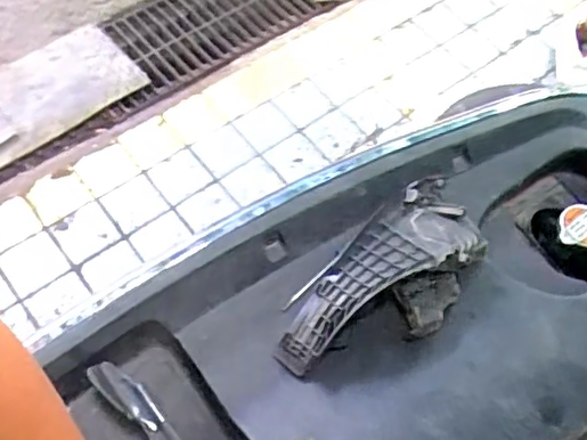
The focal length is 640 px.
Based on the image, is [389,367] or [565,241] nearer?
[389,367]

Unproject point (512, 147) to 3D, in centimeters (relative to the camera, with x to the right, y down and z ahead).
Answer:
(21.2, -7.0, 62.1)

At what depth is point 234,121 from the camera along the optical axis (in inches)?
77.19

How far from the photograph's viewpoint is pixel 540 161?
24.55 inches

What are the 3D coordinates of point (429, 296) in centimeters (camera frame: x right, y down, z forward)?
(10.9, 6.2, 51.3)

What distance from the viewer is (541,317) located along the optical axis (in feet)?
1.662

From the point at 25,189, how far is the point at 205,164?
0.548m

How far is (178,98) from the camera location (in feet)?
6.341

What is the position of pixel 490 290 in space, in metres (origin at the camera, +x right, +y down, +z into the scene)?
(0.164, 0.058, 0.533)

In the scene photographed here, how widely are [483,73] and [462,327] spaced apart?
5.062 feet

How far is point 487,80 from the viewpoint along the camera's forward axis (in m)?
1.911

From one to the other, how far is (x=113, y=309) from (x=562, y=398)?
0.351 metres

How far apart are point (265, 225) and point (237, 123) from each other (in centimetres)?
146.4

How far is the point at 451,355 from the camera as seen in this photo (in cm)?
49.3

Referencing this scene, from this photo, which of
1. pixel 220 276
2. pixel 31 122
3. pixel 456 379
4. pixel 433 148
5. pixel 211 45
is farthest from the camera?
pixel 211 45

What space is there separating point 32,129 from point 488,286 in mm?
1968

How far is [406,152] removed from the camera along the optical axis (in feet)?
1.958

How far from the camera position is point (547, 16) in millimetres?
2072

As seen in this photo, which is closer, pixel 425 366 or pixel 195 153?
pixel 425 366

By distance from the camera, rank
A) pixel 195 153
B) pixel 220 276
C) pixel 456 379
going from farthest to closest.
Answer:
1. pixel 195 153
2. pixel 220 276
3. pixel 456 379

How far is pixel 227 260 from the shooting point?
534 millimetres

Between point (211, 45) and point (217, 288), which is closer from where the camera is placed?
point (217, 288)

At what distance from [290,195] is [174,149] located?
1446 millimetres
